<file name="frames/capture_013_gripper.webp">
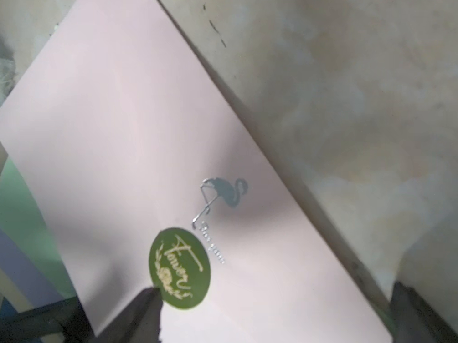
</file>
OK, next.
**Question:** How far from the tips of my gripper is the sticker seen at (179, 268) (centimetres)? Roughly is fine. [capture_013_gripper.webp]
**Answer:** 5

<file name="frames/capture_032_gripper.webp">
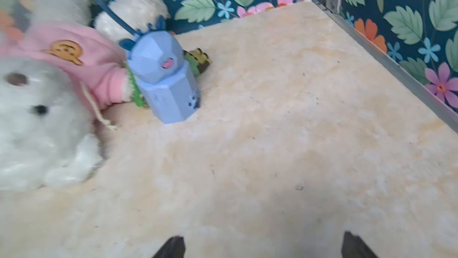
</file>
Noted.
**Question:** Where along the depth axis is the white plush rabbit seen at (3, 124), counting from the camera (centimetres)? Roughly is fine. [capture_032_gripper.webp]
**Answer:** 21

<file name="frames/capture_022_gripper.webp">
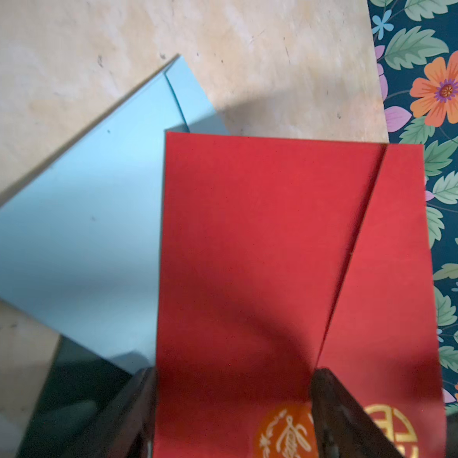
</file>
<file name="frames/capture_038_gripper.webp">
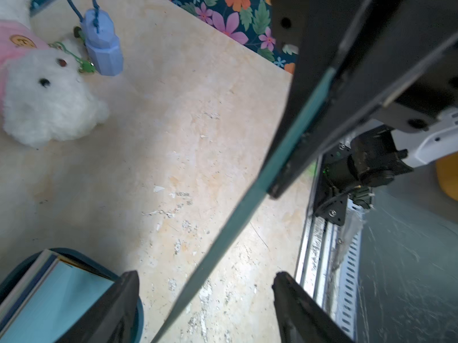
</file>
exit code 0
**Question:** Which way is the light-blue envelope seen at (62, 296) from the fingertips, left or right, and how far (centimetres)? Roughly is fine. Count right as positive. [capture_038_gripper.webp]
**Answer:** -16

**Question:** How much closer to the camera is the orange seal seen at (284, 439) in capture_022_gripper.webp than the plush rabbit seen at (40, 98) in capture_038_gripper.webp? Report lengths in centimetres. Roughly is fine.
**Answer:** 17

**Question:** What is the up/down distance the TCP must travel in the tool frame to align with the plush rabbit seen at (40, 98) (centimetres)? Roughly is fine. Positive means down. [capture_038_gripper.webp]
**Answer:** -6

